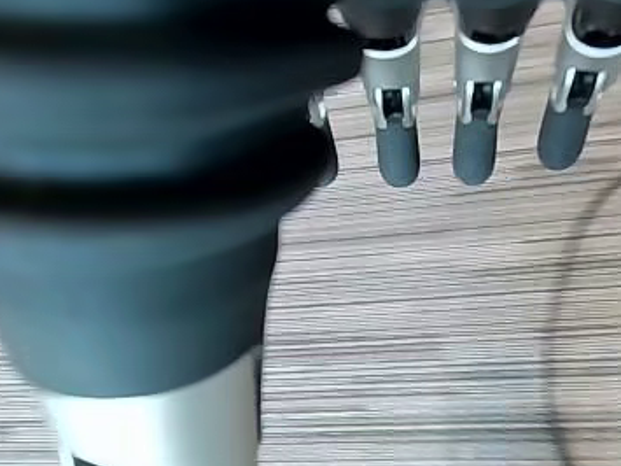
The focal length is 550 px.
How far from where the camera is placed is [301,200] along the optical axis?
0.07 meters

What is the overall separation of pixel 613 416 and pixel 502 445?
0.367ft

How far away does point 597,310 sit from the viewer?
53.2 cm

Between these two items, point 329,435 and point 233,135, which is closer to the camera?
point 233,135

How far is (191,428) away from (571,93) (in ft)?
0.48

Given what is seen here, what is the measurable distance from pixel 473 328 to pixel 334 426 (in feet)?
0.61

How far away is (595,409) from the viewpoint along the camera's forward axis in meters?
0.51

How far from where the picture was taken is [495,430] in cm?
53.2

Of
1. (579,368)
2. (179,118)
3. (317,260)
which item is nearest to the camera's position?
(179,118)

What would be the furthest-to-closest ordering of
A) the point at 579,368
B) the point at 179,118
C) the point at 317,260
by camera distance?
the point at 317,260
the point at 579,368
the point at 179,118

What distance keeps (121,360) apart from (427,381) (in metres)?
0.55

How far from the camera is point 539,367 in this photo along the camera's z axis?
53.5 centimetres

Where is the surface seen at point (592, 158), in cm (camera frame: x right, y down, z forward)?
(30.9, -8.1, 58.2)

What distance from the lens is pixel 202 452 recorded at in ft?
0.22

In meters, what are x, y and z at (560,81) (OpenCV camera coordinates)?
(0.074, -0.044, 0.159)

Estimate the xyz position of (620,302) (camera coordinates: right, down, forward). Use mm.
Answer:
(317, 70, 527)

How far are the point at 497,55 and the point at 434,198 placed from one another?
497mm

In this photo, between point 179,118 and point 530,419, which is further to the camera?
point 530,419

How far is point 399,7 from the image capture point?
0.09 metres

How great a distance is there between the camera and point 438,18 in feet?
2.32

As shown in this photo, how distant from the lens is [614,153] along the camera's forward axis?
0.57 metres

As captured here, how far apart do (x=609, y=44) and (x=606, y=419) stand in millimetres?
482

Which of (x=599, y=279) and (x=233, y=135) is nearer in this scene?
(x=233, y=135)
